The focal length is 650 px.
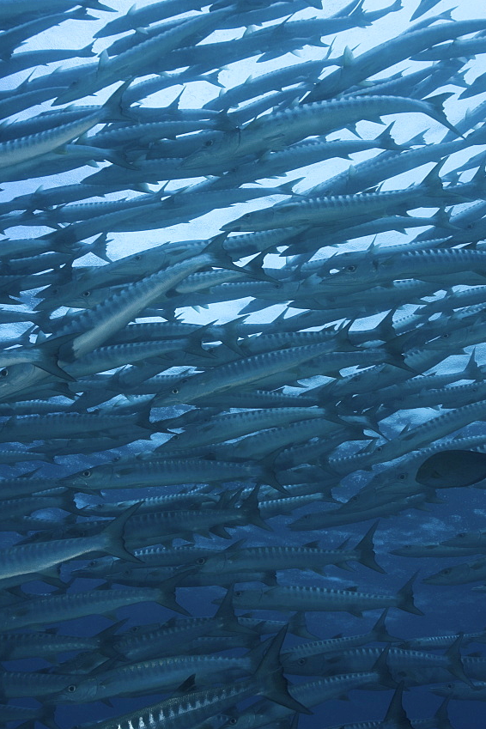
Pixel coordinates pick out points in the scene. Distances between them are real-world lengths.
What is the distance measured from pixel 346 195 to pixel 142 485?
3.24 metres

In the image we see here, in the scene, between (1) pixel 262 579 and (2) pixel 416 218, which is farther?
(1) pixel 262 579

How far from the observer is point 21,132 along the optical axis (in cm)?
592

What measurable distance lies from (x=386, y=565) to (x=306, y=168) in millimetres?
21889

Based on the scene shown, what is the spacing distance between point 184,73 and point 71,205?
5.41ft

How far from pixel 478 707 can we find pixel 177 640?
77401mm

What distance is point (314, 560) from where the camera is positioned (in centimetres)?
725

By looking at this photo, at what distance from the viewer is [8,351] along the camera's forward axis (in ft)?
14.8

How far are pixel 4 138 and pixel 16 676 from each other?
214 inches

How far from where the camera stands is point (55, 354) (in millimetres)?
4337

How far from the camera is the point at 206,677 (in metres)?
5.95

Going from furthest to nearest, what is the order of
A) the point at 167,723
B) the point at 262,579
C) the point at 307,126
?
the point at 262,579 → the point at 307,126 → the point at 167,723

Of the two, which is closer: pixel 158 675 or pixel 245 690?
pixel 245 690

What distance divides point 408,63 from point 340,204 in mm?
3967

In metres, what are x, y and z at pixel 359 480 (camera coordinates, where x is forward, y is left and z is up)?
(19.59, -3.54, -3.53)

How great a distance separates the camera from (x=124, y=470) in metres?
5.83

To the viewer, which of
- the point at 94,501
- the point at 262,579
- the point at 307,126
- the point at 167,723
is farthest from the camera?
the point at 94,501

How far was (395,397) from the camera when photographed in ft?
23.7

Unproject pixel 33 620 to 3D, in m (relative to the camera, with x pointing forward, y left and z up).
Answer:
(6.55, 2.15, -2.63)

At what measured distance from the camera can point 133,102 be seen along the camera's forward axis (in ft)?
21.0

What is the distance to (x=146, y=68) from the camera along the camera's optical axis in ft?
18.3

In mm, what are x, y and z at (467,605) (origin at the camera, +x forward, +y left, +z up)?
(34316, -12049, -12946)

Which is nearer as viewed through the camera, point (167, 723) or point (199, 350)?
point (167, 723)
